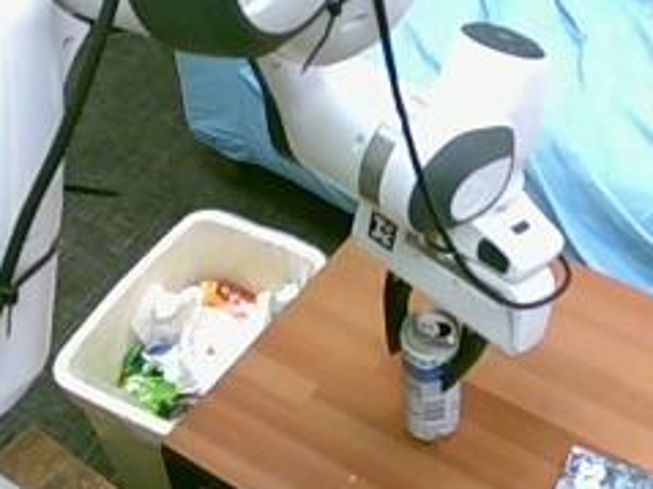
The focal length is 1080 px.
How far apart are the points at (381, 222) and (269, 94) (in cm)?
21.8
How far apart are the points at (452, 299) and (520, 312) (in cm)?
7.8
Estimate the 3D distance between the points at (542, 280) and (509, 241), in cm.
4.8
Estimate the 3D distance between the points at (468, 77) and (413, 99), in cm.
4.4
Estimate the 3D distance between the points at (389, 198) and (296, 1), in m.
0.387
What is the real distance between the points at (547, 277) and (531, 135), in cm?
12.3
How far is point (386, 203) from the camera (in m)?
0.775
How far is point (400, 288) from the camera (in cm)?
98.7
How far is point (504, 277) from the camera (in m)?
0.868
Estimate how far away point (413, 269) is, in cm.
95.3
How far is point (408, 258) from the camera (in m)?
0.953
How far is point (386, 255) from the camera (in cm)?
97.2
